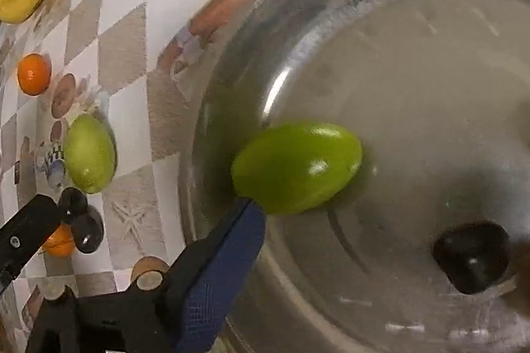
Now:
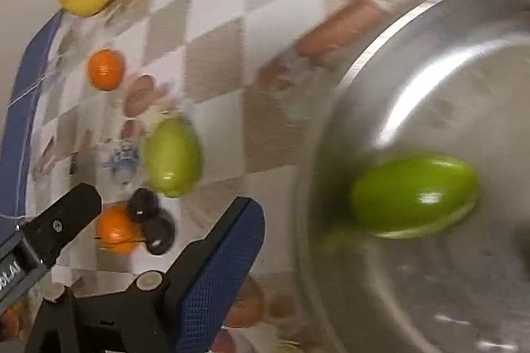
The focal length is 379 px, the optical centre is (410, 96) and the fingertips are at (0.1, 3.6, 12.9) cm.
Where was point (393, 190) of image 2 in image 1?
[274, 163]
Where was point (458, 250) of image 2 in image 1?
[351, 225]
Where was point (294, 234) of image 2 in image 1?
[182, 216]
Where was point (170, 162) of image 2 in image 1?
[85, 158]
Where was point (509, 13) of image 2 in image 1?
out of view
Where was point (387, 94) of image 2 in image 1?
[267, 63]
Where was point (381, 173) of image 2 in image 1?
[260, 146]
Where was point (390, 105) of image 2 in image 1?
[270, 74]
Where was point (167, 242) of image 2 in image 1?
[96, 239]
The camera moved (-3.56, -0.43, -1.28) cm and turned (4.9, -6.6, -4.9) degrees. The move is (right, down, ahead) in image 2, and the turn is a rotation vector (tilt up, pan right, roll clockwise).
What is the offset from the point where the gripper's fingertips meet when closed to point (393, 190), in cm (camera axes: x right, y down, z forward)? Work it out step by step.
In image 1: (274, 163)
Lens distortion: too large to triangulate
Depth: about 15.8 cm
Right of the camera = (x - centre x) * depth / focal length = (393 - 410) * 15.8 / 379 = -0.7 cm
Down from the camera = (y - centre y) * depth / focal length = (190 - 96) * 15.8 / 379 = 3.9 cm
From the fingertips = (right, down, depth) - fingertips = (-0.7, 3.9, 15.8) - (0.1, 3.6, 12.9) = (-0.8, 0.3, 2.9) cm
Between the fingers? no
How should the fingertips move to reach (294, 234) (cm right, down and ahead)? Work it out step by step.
In image 1: (182, 216)
Lens distortion: too large to triangulate
Depth: about 16.2 cm
Right of the camera: about -5.4 cm
Down from the camera: about 6.4 cm
From the fingertips = (right, down, depth) - fingertips = (-5.4, 6.4, 16.2) - (0.1, 3.6, 12.9) = (-5.5, 2.8, 3.3) cm
Between the fingers? no
